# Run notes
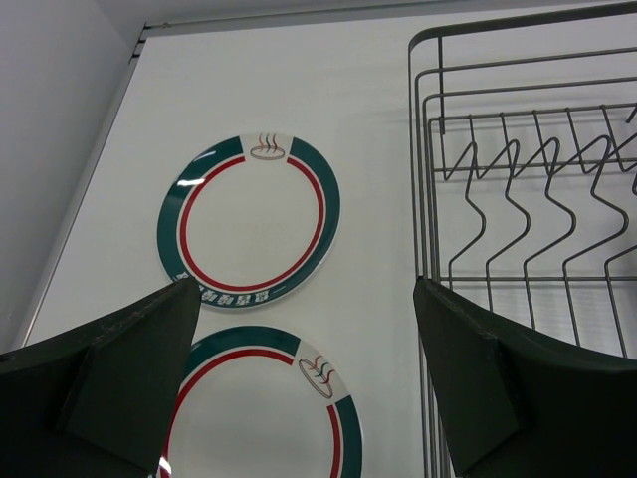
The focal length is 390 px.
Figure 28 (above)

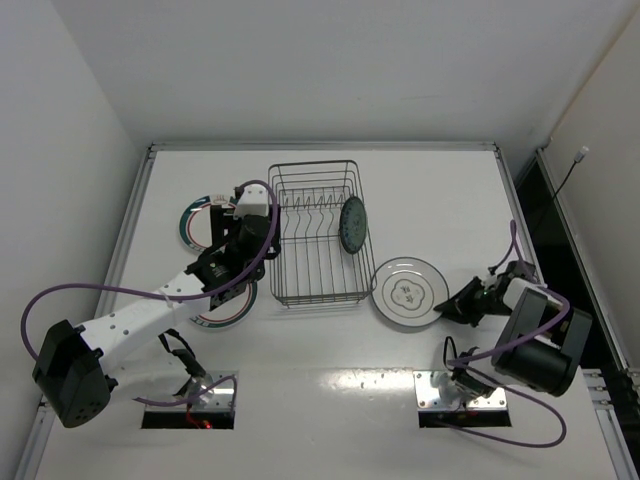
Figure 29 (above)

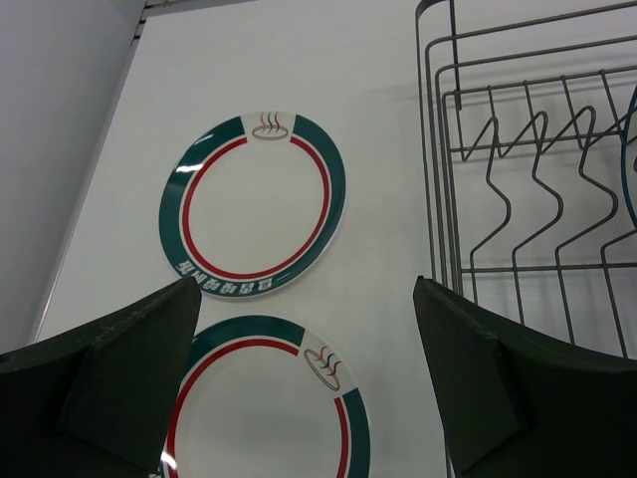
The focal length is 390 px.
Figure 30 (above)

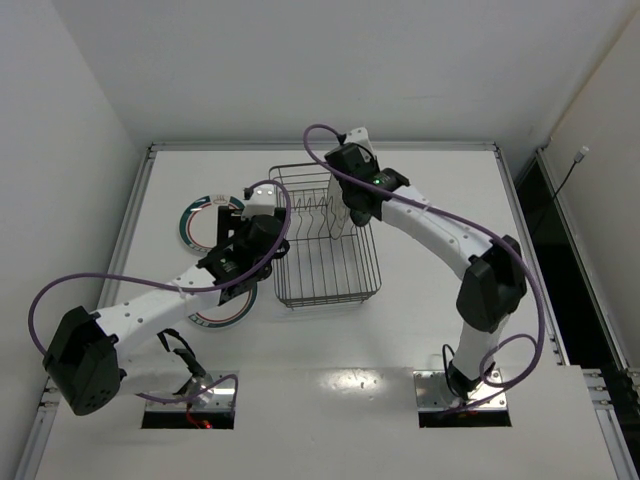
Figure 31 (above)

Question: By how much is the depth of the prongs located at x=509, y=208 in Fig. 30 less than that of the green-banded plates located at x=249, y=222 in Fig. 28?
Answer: 83mm.

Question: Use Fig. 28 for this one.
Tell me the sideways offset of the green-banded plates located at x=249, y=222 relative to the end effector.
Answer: Left 69mm.

